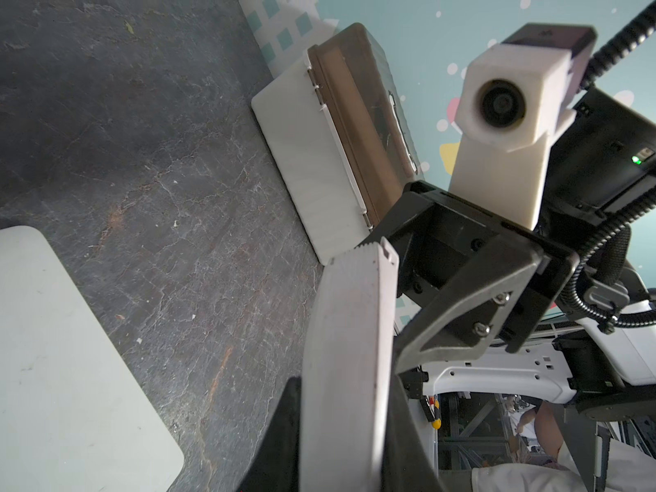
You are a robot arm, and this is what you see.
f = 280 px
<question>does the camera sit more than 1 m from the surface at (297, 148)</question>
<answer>Nope</answer>
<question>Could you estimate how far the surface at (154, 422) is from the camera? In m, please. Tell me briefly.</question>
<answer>About 0.241 m from the camera.</answer>
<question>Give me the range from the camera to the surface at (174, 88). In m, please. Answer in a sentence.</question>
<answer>I'd say 0.348 m.</answer>
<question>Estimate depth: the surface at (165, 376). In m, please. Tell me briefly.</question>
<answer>0.258 m or so.</answer>
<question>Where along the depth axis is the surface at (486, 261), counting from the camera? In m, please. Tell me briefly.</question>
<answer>0.132 m, roughly.</answer>
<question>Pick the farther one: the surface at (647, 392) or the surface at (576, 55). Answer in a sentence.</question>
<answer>The surface at (647, 392) is further.</answer>
